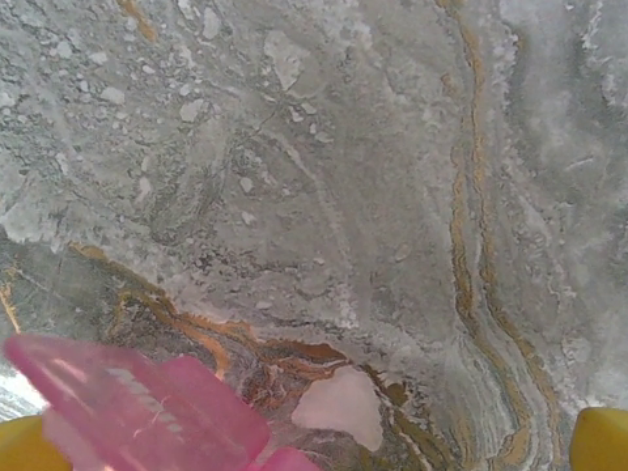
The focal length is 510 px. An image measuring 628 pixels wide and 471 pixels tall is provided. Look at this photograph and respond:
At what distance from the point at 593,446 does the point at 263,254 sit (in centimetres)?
7.1

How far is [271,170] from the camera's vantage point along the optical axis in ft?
0.346

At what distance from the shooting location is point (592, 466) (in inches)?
3.45

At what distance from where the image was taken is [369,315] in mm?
111

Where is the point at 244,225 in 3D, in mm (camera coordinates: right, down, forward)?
(-15, -2, 107)

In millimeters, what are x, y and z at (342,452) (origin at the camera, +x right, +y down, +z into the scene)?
(6, 50, 116)

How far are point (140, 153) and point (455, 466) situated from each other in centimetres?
9.9

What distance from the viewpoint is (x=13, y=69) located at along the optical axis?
10.1 centimetres

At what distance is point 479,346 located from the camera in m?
0.113

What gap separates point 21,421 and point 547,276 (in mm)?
106

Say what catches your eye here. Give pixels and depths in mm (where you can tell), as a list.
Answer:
- table [419,126]: 105 mm
- containers [144,433]

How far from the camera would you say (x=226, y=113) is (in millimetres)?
103

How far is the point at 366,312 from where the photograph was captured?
0.111 meters

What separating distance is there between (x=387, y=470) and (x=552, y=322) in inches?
1.99

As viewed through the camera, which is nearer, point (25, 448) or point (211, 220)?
point (25, 448)

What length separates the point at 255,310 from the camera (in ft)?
0.362

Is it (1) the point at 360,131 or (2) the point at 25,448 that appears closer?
(2) the point at 25,448
